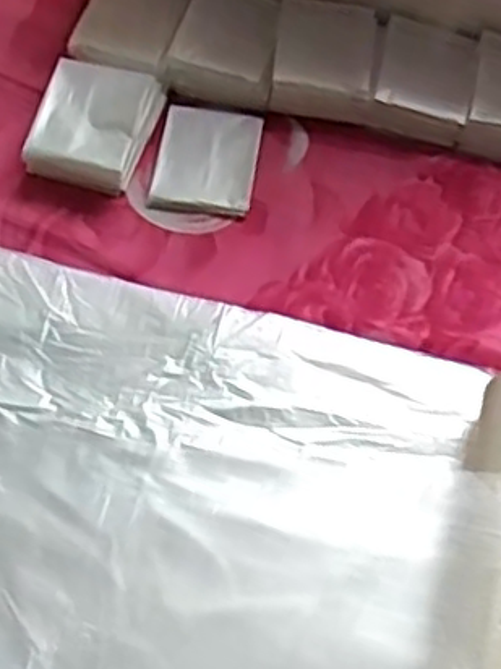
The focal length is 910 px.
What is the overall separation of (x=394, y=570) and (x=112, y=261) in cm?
25.3

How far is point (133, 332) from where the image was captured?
1.693ft

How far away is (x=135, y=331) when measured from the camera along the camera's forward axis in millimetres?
517

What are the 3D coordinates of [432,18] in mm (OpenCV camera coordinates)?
(123, -213, 654)

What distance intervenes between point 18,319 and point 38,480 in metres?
0.104

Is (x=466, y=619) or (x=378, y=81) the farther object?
(x=378, y=81)

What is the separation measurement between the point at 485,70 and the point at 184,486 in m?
0.355

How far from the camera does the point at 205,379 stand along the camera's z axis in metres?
0.502

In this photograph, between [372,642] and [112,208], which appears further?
[112,208]

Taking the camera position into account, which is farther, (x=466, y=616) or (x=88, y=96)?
(x=88, y=96)

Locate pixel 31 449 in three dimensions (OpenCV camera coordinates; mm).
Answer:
(-114, 60, 469)

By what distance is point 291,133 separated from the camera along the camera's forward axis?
61.7 cm

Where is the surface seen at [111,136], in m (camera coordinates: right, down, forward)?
(-0.087, -0.121, 0.584)

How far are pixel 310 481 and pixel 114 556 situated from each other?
10.8cm

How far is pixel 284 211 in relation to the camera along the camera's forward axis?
1.899ft

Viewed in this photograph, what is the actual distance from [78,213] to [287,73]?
0.542 feet

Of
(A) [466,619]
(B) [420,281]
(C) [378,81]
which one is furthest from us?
(C) [378,81]

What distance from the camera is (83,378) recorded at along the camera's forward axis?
0.500m

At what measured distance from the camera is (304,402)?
49.9 cm

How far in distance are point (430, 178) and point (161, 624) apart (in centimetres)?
33.8

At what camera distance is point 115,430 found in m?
0.481

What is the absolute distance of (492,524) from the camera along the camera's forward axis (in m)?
0.424

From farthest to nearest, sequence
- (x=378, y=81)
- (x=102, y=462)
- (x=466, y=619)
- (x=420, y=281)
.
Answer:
(x=378, y=81) > (x=420, y=281) > (x=102, y=462) > (x=466, y=619)
